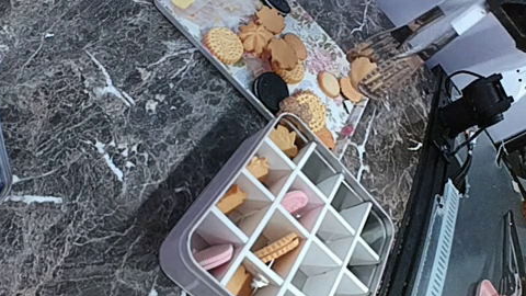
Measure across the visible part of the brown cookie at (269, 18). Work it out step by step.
Actual size ≈ 3.9 cm
Opposite edges: (259, 11), (283, 28)
Size in pixels = √((283 − 259)² + (28 − 11)²) = 29 px
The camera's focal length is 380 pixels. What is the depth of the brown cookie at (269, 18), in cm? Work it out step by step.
Depth = focal length × actual size / size in pixels = 380 × 3.9 / 29 = 51.1 cm
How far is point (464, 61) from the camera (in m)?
0.795
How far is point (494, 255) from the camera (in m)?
0.631
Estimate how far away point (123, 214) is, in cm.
28.6
